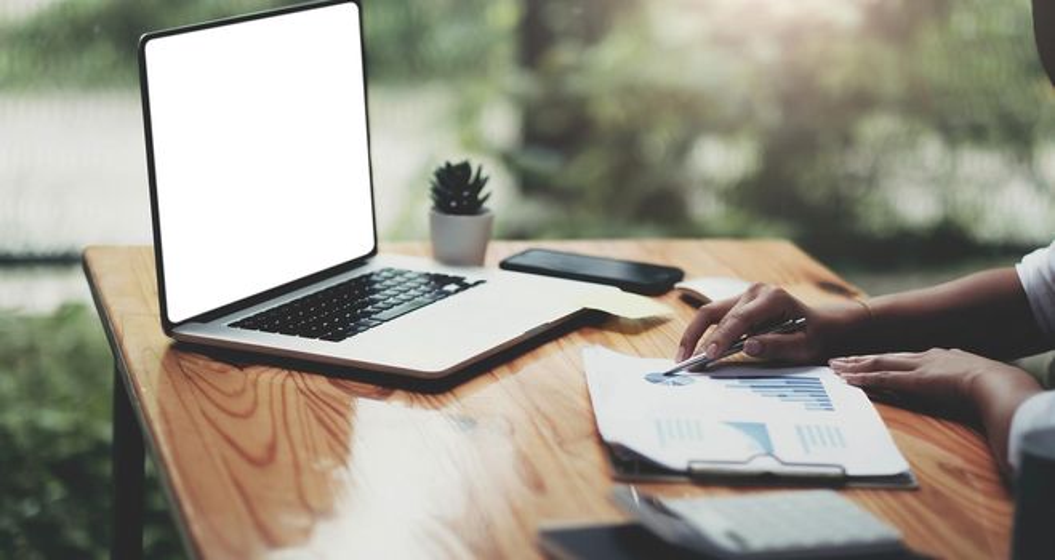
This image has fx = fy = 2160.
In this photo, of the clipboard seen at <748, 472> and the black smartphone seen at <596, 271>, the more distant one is the black smartphone.
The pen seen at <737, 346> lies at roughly 168.0 cm from the camera.
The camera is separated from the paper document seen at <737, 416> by 154.1 cm.
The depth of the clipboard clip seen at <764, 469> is 145.1 cm.
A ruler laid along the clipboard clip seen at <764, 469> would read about 10.5 cm.
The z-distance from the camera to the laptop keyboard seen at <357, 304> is 178.1 cm.
